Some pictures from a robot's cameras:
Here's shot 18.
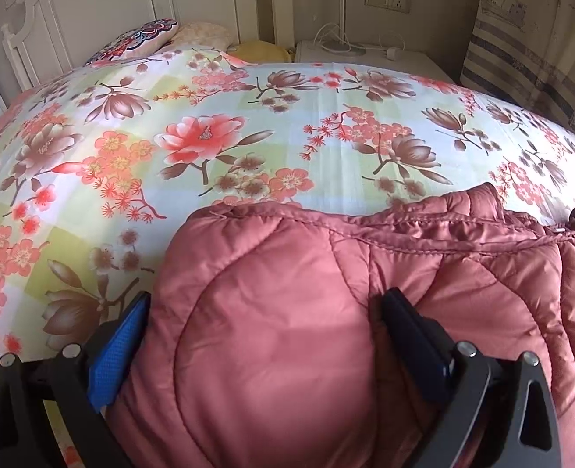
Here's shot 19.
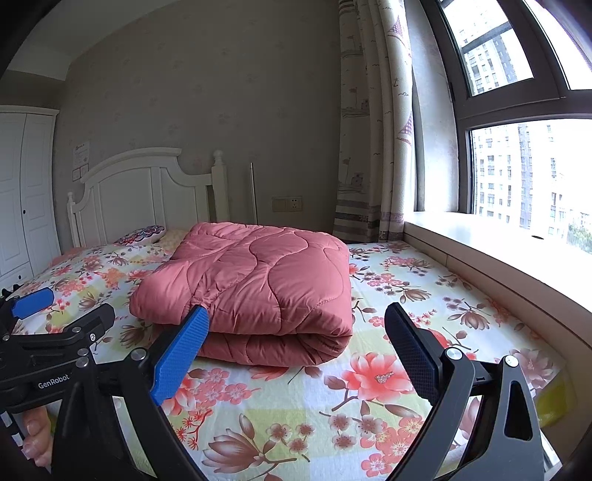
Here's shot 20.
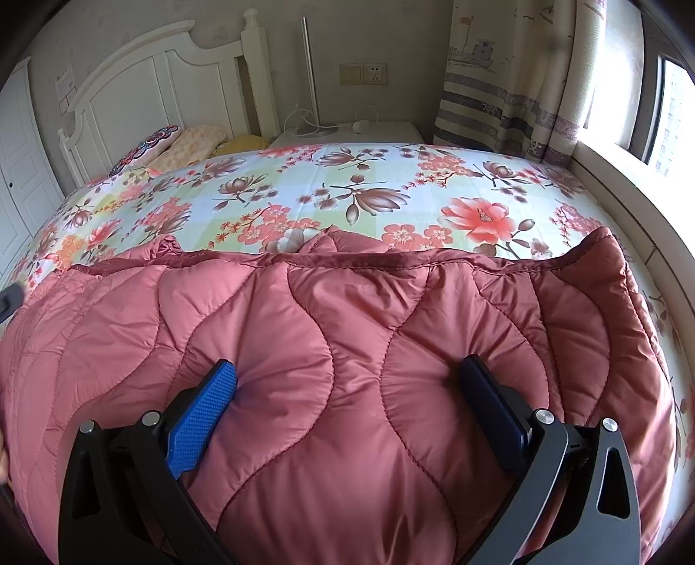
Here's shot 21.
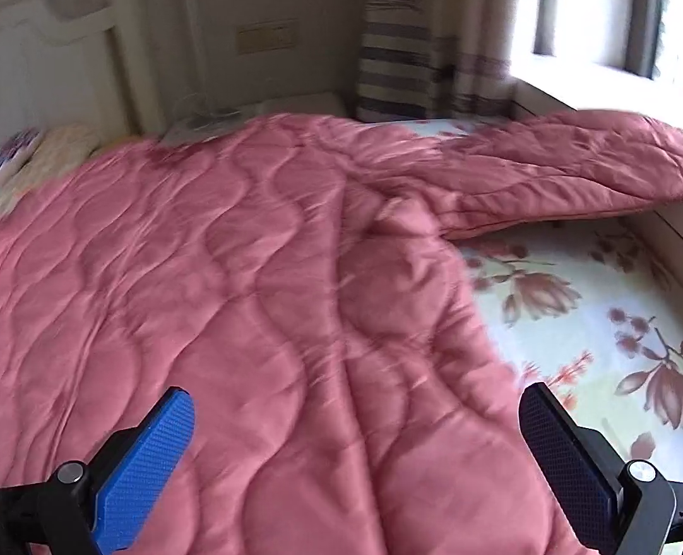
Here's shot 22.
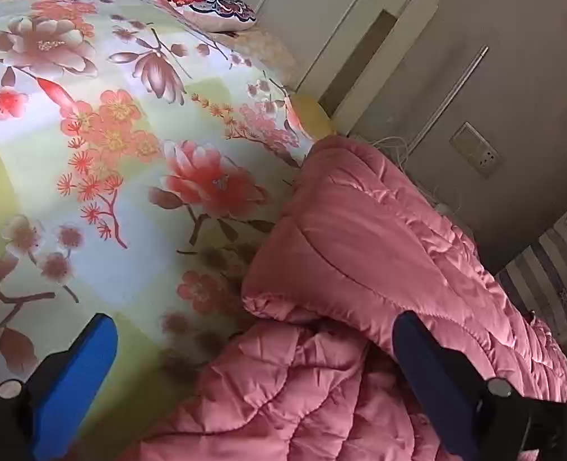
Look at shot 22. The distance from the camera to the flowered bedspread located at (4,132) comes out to 14cm.
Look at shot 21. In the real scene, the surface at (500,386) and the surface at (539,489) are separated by 6cm, point to point.
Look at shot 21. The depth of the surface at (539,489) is 14cm.
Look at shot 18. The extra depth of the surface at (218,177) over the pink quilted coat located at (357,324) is 11cm.
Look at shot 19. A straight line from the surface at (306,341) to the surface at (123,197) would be 175cm long.
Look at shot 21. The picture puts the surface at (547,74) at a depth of 51cm.
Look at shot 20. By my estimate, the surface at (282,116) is 94cm from the camera.
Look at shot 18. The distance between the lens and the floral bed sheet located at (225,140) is 24cm.
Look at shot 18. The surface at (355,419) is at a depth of 8cm.
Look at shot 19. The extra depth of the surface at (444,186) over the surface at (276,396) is 53cm.
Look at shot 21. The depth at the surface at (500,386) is 19cm.
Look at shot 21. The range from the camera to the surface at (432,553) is 13cm.
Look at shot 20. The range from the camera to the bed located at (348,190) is 28cm.
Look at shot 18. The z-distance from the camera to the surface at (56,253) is 15cm.
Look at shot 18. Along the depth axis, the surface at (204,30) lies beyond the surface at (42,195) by 58cm.
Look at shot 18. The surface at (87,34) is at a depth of 71cm.
